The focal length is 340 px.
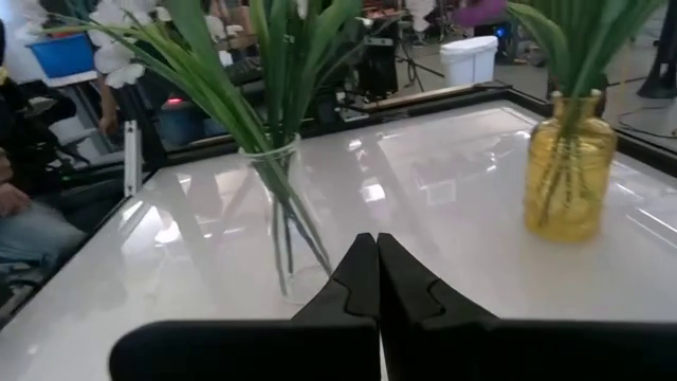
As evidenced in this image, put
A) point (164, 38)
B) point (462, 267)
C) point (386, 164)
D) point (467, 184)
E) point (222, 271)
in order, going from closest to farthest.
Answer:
point (164, 38) < point (462, 267) < point (222, 271) < point (467, 184) < point (386, 164)

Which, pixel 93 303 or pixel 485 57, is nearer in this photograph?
pixel 93 303

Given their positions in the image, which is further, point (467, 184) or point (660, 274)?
point (467, 184)

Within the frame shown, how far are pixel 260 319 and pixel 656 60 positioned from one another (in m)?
4.196

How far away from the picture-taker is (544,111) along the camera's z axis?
58.7cm

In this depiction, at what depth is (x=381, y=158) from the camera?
56.2cm

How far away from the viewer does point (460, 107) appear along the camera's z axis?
71.1 cm

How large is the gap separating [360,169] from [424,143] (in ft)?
0.425

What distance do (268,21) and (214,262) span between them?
0.918 feet

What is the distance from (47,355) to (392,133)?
0.564 meters

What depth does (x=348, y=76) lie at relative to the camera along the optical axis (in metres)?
0.686

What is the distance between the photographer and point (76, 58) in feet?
7.522

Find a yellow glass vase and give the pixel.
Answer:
(570,180)

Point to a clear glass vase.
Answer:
(284, 216)

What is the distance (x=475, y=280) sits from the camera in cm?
29.7

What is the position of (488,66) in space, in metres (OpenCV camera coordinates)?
(1.430, -1.224, 3.292)

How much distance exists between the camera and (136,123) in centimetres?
66.5

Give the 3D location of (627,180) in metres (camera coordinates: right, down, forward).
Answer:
(0.329, -0.013, 0.386)

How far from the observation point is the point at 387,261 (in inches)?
3.27
